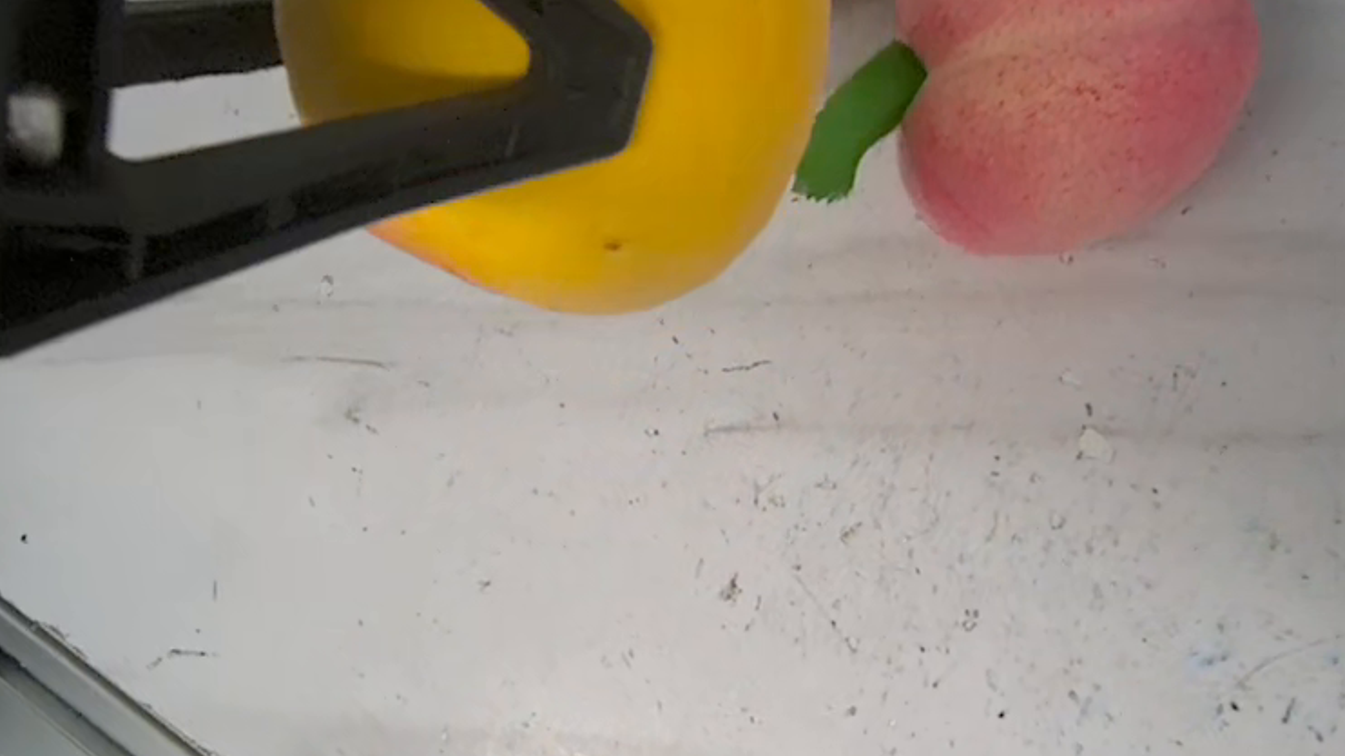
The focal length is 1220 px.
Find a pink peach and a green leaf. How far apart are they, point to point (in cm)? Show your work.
Pink peach: at (1066, 6), depth: about 23.0 cm
Green leaf: at (872, 96), depth: about 24.5 cm
Difference across the image: about 3.7 cm
Depth difference = 24.5 - 23.0 = 1.5 cm
Total distance = sqrt(difference across the image^2 + depth difference^2) = sqrt(3.7^2 + 1.5^2) = 4.0 cm
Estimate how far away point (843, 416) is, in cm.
30.5
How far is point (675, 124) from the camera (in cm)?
16.4
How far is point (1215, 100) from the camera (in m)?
0.23
